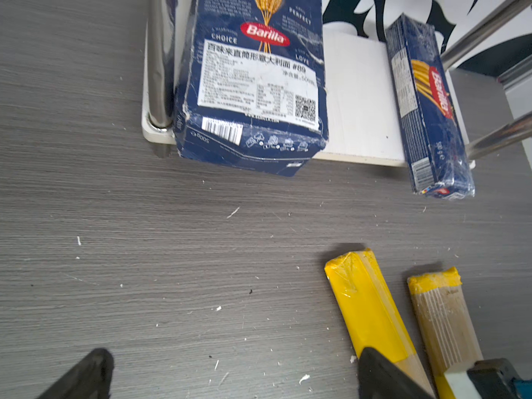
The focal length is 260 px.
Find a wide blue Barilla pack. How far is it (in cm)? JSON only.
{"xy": [251, 88], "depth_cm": 23.5}
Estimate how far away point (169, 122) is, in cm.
27.6
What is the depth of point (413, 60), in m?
0.38
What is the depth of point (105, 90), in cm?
34.4
